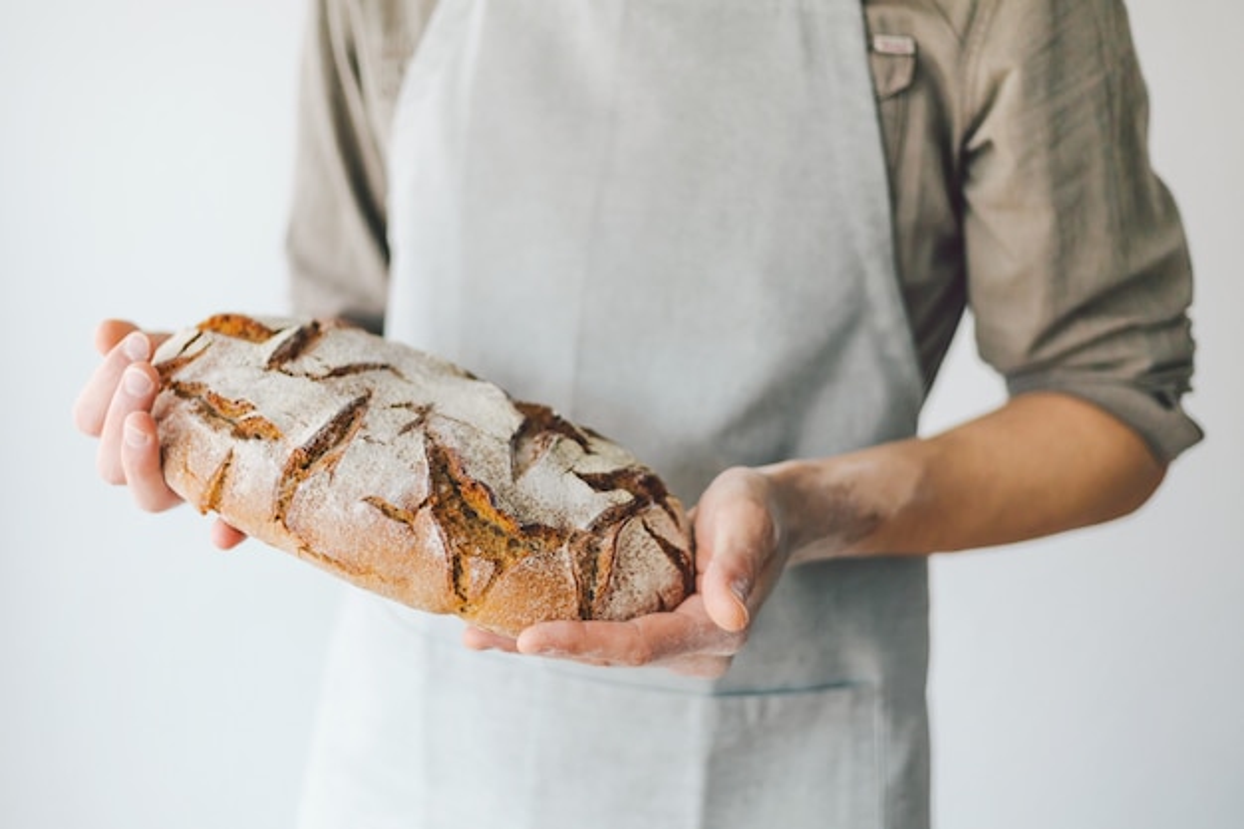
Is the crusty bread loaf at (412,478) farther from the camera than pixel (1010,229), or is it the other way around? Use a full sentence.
Seen from the camera, of the crusty bread loaf at (412,478) and pixel (1010,229) the further one is pixel (1010,229).

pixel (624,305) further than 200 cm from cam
Nope.

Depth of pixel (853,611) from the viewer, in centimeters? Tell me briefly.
Pixel (853,611) lies at roughly 126.6 cm from the camera.

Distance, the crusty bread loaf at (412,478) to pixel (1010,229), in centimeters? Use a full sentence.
Pixel (1010,229) lies at a distance from the crusty bread loaf at (412,478) of about 42.6 cm.

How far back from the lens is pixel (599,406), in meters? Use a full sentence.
From the viewpoint of this photo, pixel (599,406) is 1.231 m away.

